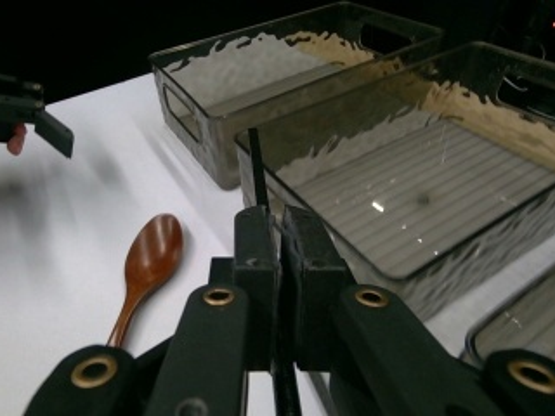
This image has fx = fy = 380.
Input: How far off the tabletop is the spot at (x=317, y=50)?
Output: About 24 mm
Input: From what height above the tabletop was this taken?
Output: About 223 mm
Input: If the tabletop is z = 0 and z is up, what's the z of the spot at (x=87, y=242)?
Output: About 0 mm
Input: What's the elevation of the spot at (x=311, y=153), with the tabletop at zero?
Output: About 29 mm
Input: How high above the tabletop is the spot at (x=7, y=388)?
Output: About 0 mm
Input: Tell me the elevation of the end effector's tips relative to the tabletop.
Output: About 141 mm
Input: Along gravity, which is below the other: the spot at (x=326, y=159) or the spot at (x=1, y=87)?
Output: The spot at (x=326, y=159)
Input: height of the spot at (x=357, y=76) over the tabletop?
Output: About 67 mm
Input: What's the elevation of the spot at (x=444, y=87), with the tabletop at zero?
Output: About 37 mm
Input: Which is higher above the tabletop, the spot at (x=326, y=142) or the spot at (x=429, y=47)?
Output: The spot at (x=429, y=47)
